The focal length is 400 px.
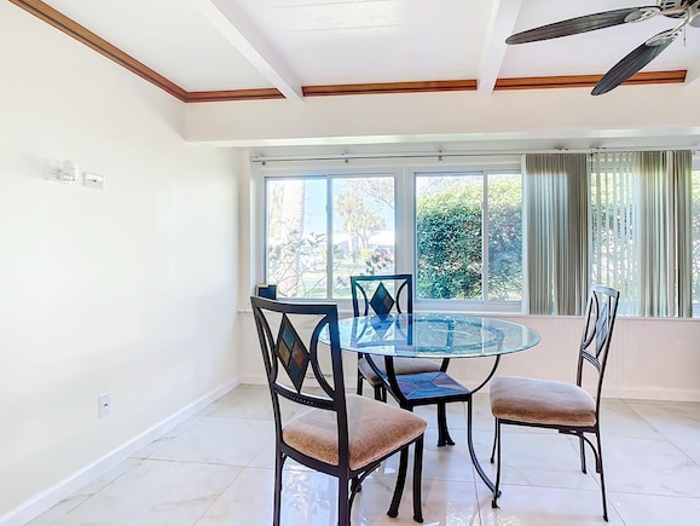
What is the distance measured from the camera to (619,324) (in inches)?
129

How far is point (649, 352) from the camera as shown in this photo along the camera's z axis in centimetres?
327

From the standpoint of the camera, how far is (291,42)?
2.20 metres

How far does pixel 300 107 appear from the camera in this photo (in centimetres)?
287

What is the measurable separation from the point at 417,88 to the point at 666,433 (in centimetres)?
286

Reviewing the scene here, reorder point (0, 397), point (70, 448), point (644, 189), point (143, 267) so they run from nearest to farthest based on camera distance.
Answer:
point (0, 397) → point (70, 448) → point (143, 267) → point (644, 189)

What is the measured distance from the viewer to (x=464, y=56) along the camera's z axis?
7.62ft

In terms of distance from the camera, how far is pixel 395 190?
12.3 feet

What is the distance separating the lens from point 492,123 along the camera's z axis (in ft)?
8.79

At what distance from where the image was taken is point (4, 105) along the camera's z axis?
173cm

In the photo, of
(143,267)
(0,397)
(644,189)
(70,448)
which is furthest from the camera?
(644,189)

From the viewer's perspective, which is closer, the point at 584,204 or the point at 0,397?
the point at 0,397

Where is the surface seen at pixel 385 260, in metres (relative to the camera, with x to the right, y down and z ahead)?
(0.33, -0.02, 3.77)

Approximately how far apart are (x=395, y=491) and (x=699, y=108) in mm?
2928

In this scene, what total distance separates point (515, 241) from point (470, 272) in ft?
1.58

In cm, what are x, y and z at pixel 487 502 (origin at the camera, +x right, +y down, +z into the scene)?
(67, 116, 194)

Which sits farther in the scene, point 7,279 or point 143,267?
point 143,267

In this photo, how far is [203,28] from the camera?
6.78ft

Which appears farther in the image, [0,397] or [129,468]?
[129,468]

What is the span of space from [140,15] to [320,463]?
7.25 feet

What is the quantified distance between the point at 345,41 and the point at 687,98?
220cm

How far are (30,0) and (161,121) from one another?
942 millimetres

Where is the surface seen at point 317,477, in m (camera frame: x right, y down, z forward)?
(-0.18, 1.17, 2.21)
